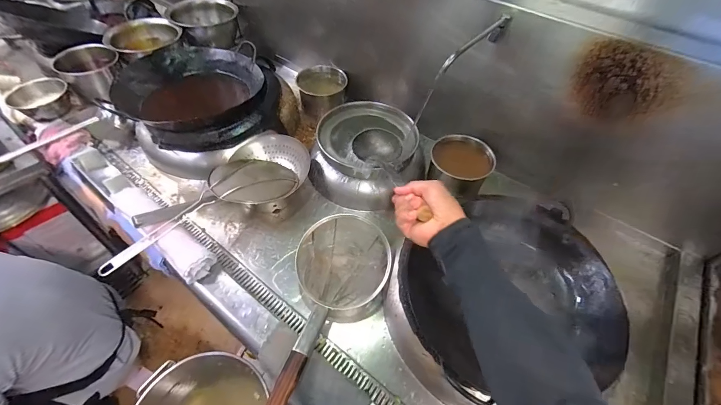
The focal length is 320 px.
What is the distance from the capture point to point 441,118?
1.068 m

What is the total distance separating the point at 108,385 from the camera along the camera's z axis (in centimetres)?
99.9

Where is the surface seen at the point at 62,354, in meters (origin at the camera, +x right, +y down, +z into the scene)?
(-0.768, 0.392, 0.818)

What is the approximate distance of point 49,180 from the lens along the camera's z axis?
1096 mm

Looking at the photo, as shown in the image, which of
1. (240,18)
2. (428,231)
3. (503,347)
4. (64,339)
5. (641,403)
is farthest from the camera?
(240,18)

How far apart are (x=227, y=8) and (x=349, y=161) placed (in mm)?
949

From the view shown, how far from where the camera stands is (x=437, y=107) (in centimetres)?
105.5

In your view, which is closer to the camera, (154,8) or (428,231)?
(428,231)

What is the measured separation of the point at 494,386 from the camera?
1.143 ft

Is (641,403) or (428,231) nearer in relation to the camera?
(428,231)

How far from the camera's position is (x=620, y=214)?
105.2cm

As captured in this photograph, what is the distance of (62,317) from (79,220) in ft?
2.095

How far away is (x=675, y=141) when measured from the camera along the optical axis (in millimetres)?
928

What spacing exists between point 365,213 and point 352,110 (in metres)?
0.328

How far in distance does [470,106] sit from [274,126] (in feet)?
2.088

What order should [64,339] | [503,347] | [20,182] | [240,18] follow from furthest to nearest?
[240,18]
[20,182]
[64,339]
[503,347]

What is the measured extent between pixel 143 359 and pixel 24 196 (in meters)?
0.787

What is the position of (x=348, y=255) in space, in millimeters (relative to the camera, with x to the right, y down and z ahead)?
(-33, 140, 835)

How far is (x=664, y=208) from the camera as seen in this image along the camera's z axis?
0.949m

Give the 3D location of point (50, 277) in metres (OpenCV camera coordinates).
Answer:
(-0.774, 0.187, 0.792)

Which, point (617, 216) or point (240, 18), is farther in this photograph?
point (240, 18)

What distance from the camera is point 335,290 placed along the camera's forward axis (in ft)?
2.620

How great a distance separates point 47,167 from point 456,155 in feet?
4.422
